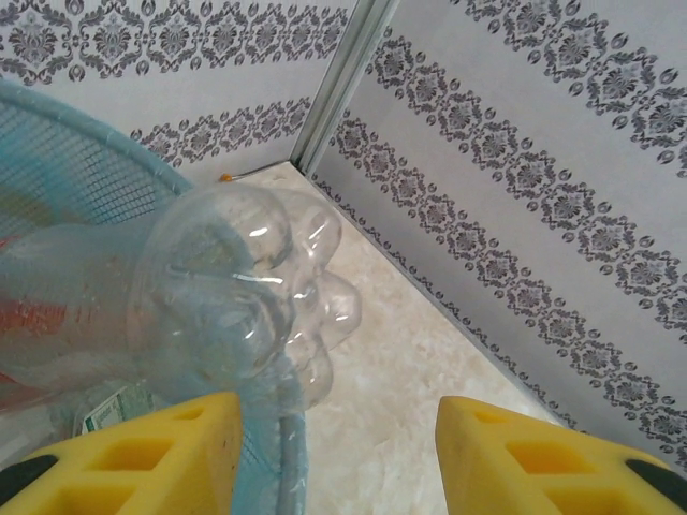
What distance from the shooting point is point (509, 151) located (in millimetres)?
537

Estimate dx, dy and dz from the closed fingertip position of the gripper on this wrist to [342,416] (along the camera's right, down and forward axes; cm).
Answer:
(0.6, 13.2, 35.7)

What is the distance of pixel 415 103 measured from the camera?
58.5 cm

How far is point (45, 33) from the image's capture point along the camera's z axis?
1.013 feet

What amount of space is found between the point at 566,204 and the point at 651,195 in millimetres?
86

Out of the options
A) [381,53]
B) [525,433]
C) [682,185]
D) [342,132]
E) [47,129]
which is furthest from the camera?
[342,132]

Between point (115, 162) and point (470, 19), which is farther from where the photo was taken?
point (470, 19)

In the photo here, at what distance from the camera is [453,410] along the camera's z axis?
0.08 metres

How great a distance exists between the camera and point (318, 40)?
1.791ft

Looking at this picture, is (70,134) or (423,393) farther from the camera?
(423,393)

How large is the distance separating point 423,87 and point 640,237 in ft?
1.07

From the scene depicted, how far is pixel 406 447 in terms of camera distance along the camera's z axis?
1.504 ft

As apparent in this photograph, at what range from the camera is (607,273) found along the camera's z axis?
52.4 centimetres

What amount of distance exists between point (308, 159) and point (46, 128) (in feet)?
1.85

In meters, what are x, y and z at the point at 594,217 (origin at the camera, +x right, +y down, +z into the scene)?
(0.313, -0.053, 0.508)

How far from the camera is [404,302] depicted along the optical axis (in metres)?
0.60

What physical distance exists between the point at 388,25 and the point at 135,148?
49.6 cm

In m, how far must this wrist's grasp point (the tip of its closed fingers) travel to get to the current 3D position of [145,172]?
0.14

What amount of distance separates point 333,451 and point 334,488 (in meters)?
0.04

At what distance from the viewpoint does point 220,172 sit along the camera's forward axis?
0.60m

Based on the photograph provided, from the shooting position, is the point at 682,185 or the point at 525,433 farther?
the point at 682,185

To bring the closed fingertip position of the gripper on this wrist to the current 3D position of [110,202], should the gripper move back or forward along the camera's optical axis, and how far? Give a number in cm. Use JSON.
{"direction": "forward", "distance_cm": 8.6}

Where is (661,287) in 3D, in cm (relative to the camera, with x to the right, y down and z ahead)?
(38.5, 3.1, 49.4)

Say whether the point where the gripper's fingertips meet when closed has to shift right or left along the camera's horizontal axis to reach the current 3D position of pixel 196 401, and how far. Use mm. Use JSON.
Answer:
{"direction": "left", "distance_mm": 29}

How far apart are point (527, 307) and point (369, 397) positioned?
284mm

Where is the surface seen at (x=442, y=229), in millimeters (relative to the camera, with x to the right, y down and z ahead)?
(161, -48, 639)

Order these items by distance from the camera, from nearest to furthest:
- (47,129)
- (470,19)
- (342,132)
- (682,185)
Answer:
(47,129)
(682,185)
(470,19)
(342,132)
